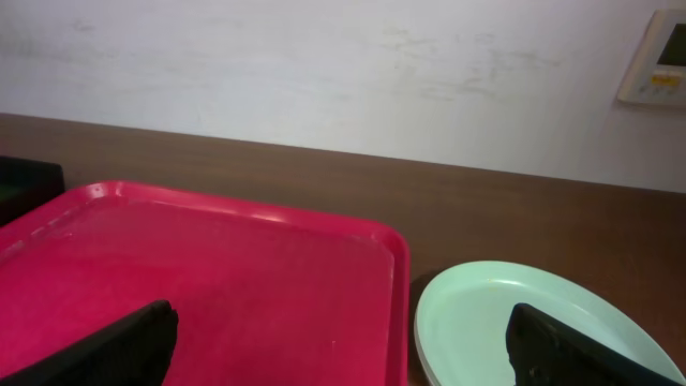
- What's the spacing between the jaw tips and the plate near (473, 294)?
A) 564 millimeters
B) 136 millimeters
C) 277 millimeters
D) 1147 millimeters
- C)
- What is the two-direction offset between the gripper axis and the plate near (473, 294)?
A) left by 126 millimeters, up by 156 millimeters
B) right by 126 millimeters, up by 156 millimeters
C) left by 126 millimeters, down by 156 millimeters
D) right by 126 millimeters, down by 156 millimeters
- D)
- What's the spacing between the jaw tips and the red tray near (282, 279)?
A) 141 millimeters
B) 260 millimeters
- B)
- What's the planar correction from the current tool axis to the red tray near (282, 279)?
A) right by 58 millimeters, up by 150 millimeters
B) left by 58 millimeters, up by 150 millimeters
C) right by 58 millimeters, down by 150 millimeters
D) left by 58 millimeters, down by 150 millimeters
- D)
